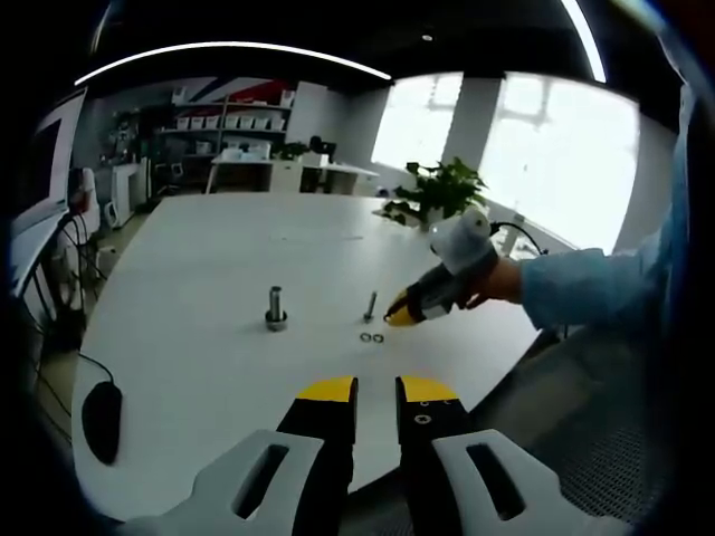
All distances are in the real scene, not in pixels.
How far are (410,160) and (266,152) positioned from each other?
222.4 cm

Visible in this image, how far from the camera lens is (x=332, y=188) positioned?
367.8 cm

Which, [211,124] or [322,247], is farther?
[211,124]

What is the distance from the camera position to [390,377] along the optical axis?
0.31 m

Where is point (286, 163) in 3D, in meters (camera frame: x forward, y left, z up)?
(2.646, 1.102, 1.373)

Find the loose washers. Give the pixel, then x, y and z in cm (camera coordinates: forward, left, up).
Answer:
(371,336), at (37.4, 0.3, -10.6)

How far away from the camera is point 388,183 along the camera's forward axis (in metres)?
3.94

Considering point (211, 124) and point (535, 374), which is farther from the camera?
point (211, 124)

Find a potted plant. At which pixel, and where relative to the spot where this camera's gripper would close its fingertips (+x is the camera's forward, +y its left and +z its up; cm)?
[441,192], offset (82.7, -29.9, 39.0)

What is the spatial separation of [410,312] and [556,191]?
7.982 ft

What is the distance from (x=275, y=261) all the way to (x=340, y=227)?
33.6 centimetres

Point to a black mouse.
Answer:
(102, 421)

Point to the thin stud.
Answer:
(370, 304)

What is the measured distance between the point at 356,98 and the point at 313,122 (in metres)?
1.19

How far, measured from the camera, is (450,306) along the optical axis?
0.30m

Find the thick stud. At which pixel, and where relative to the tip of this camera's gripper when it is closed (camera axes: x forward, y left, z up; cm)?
(276, 309), offset (19.5, 13.7, -0.5)

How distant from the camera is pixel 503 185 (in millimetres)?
2258

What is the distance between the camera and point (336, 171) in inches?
139.24

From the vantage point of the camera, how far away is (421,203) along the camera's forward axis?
953 millimetres

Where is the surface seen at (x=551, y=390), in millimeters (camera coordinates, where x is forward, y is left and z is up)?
(237, -258, -172)

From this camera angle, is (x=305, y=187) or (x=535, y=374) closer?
(x=535, y=374)

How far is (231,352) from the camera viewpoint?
0.887 feet
